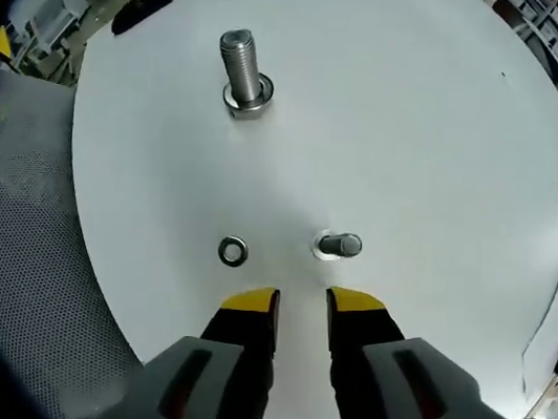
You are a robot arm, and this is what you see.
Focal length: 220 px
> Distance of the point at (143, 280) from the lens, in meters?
0.14 meters
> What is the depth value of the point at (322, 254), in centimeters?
14 centimeters
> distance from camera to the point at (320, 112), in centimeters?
15 centimeters
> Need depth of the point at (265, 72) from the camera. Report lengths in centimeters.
16 centimeters
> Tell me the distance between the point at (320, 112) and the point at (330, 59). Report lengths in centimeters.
7 centimeters
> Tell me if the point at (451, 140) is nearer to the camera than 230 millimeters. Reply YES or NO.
YES
